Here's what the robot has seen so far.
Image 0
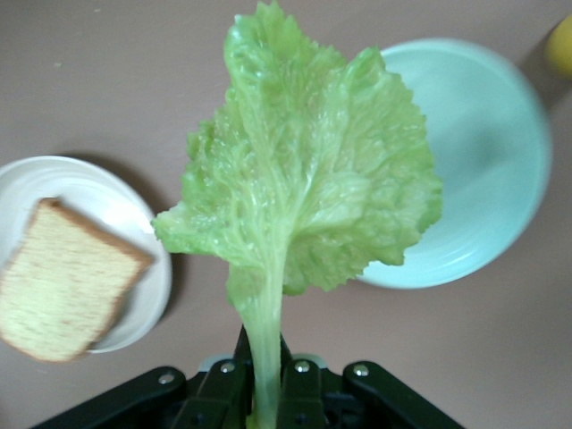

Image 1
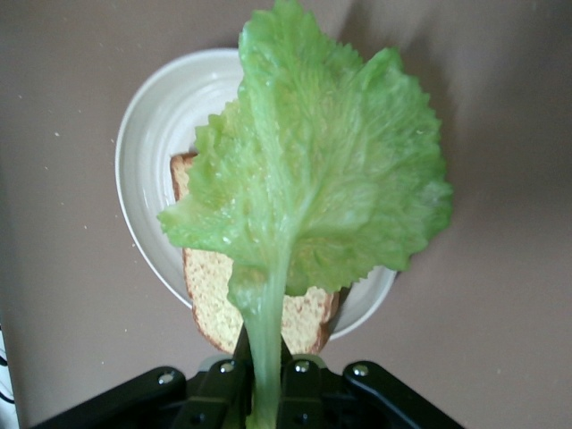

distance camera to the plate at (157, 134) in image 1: 231 millimetres
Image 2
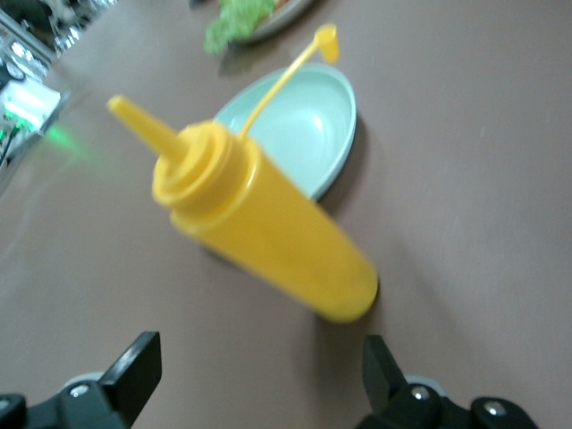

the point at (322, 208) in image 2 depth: 279 millimetres
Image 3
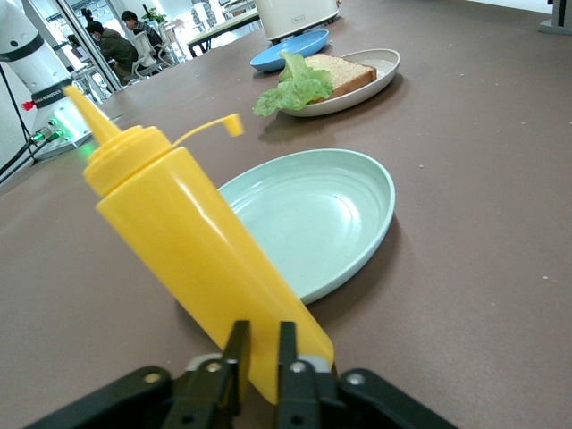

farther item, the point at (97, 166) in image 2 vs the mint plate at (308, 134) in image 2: the point at (97, 166) in image 2
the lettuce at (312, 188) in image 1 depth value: 127 millimetres
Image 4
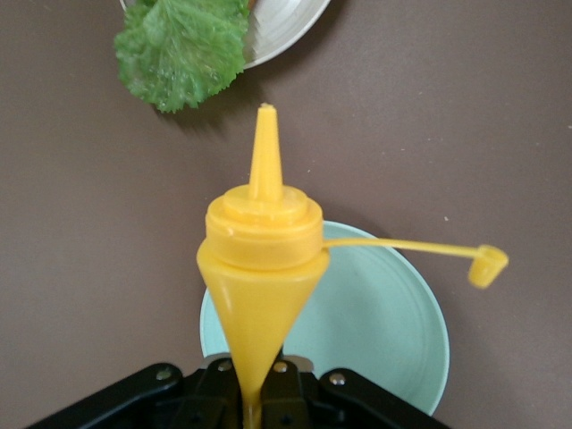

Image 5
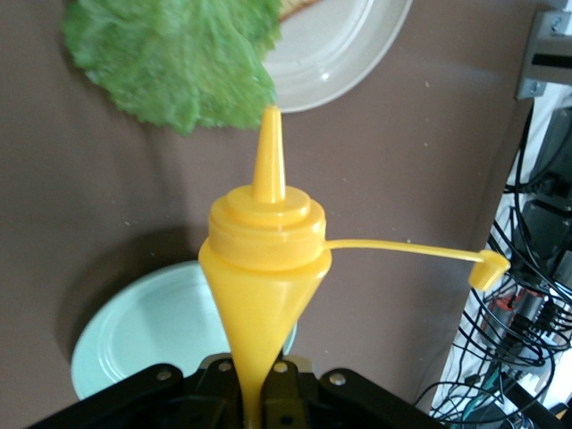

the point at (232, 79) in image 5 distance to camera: 207 millimetres
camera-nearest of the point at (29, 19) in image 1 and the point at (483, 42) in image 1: the point at (483, 42) in image 1
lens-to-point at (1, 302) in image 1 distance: 477 millimetres
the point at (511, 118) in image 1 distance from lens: 165 millimetres
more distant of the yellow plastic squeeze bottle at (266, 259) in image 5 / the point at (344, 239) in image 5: the point at (344, 239) in image 5
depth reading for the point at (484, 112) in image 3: 346 millimetres
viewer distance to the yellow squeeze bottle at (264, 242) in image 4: 101 millimetres
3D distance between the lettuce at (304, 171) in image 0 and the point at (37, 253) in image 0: 310 millimetres
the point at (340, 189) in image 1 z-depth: 129 millimetres
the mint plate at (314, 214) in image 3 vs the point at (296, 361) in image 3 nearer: the point at (296, 361) in image 3
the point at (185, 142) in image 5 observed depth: 254 millimetres
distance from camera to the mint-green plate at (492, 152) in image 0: 287 millimetres
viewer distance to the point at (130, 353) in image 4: 349 millimetres
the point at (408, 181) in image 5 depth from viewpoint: 373 millimetres
